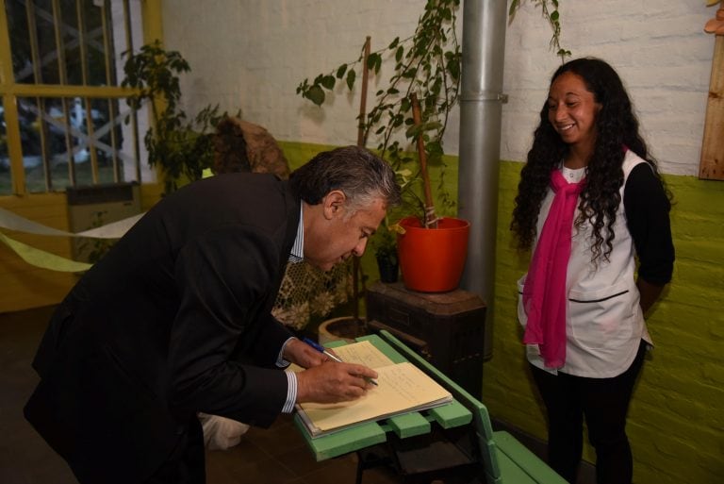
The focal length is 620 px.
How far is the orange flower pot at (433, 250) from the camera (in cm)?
238.1
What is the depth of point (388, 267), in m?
2.637
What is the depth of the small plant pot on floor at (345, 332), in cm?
303.1
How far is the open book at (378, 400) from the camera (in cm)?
130.9
